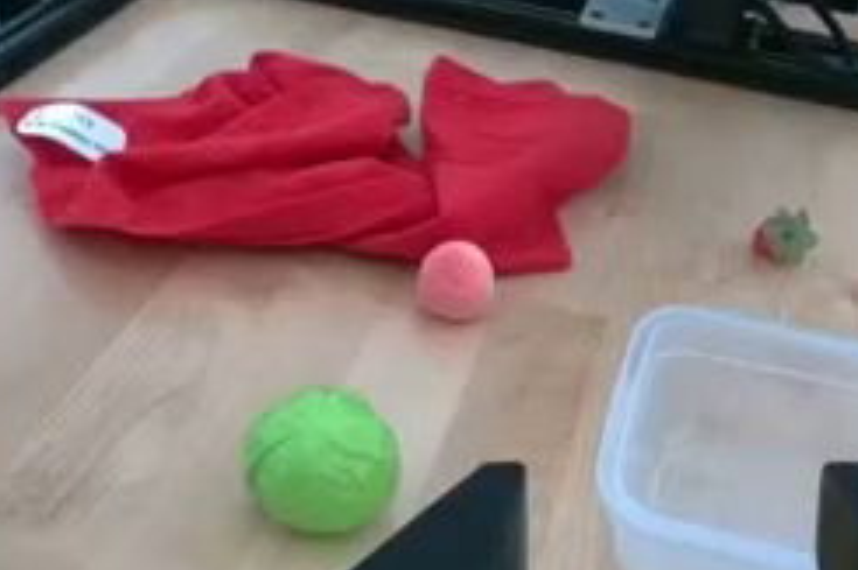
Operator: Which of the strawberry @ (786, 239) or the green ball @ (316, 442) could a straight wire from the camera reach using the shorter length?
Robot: the green ball
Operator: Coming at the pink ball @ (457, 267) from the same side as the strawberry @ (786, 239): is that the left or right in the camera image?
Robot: right
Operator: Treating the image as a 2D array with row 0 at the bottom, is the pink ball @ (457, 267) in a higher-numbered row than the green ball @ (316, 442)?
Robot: yes
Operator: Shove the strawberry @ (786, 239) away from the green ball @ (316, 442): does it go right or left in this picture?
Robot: right
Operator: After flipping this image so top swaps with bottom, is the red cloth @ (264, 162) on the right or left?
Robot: left
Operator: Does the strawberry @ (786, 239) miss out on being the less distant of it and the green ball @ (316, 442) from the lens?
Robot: yes
